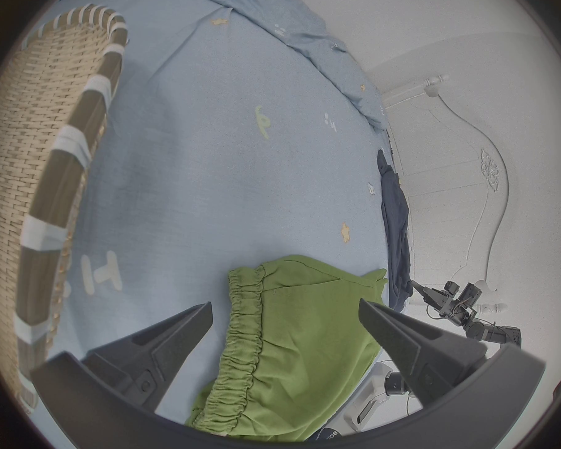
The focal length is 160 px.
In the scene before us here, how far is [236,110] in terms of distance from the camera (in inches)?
6.38

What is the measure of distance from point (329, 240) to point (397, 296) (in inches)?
17.30

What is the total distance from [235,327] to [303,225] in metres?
0.14

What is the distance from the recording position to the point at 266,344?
0.415 ft

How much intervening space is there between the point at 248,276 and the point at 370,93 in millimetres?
777

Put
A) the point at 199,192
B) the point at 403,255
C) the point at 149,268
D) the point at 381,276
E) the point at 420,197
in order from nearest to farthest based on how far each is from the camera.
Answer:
the point at 149,268, the point at 199,192, the point at 381,276, the point at 403,255, the point at 420,197

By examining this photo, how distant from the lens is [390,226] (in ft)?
1.55

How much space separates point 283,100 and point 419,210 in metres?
0.91

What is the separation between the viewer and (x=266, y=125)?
0.19 metres

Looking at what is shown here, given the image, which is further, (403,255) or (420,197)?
(420,197)

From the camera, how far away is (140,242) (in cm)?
9.6

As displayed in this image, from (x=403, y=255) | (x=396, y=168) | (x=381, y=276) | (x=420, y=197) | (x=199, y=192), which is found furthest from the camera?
(x=396, y=168)

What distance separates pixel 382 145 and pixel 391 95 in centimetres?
63.0

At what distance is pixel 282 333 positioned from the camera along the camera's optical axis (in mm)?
138

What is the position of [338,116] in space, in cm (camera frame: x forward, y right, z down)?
(35.5, 15.0, -28.2)

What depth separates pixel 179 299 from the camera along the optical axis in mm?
108

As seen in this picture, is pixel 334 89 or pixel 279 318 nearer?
pixel 279 318

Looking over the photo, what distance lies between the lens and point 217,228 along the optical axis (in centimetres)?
13.7

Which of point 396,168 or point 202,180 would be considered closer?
point 202,180

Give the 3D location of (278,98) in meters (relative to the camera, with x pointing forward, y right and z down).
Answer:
(0.212, -0.004, -0.197)

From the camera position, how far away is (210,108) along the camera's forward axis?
0.461 feet

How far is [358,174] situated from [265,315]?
381 mm

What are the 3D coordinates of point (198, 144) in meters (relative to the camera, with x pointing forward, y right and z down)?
(0.132, -0.077, -0.074)
